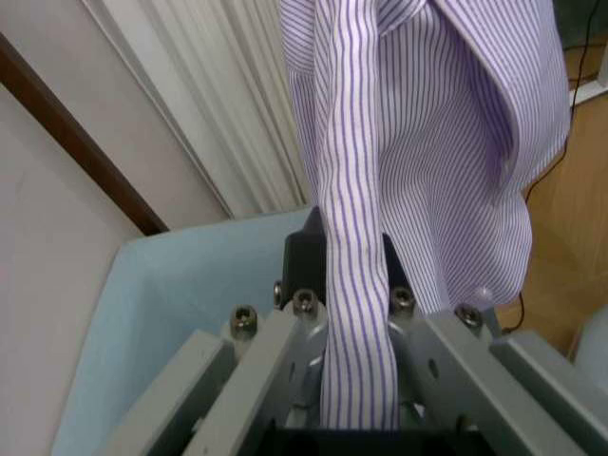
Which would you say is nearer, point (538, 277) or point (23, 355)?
point (23, 355)

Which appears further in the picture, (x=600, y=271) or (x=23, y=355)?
(x=600, y=271)

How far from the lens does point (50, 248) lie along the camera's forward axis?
1.848 feet

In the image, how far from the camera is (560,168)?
3.596 ft

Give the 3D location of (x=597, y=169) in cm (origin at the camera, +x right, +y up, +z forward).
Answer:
(101.3, 15.6, 104.4)

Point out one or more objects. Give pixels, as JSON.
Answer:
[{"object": "striped fabric", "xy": [360, 313]}]

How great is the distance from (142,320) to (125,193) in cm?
21.8

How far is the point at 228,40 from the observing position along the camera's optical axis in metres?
0.89

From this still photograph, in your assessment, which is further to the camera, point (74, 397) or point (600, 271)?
point (600, 271)

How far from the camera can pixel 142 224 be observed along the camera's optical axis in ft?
2.37

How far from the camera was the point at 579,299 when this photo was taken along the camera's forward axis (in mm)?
906

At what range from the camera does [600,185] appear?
1018 millimetres

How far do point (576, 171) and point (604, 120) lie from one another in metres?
0.20

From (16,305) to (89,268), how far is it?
0.472 feet

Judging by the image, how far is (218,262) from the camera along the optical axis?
2.238 feet

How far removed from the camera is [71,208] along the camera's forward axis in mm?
622

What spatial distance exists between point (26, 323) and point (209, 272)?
312mm

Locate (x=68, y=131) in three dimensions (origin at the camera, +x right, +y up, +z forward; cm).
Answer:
(-44.7, 14.2, 58.5)
